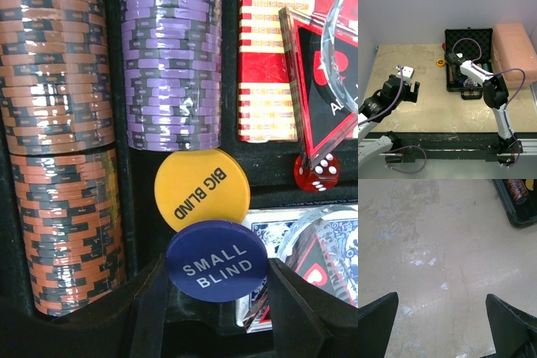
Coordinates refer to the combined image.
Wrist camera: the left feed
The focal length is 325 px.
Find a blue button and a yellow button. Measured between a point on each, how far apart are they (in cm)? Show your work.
Blue button: pixel (214, 258), depth ≈ 14.4 cm
Yellow button: pixel (201, 188), depth ≈ 15.4 cm
Difference in the image plane ≈ 3.1 cm
Depth difference = 15.4 - 14.4 = 1.0 cm
Total distance = √(difference in the image plane² + depth difference²) = √(3.1² + 1.0²) = 3.3 cm
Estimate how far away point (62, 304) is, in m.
0.13
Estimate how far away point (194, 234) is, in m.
0.14
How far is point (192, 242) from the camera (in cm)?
14.1
